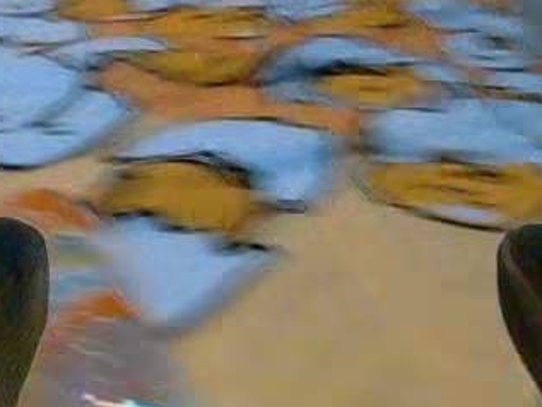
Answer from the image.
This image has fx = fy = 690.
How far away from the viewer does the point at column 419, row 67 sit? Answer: about 65.9cm
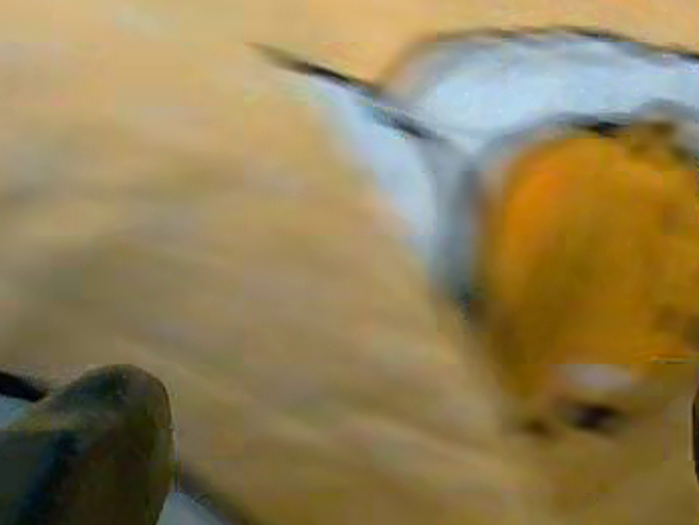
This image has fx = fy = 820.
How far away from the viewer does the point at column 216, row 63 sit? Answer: about 20.5cm
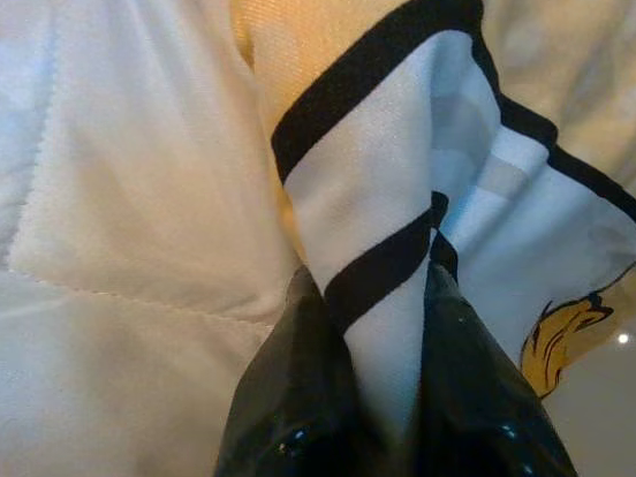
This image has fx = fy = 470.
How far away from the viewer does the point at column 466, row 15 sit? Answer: about 7.2cm
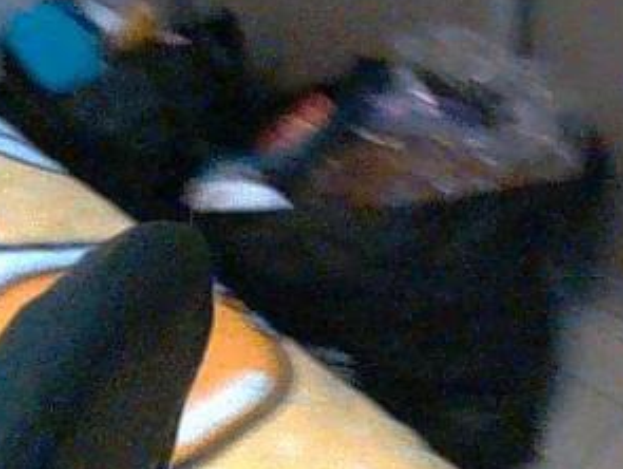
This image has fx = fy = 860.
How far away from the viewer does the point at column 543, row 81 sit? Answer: about 91.8cm
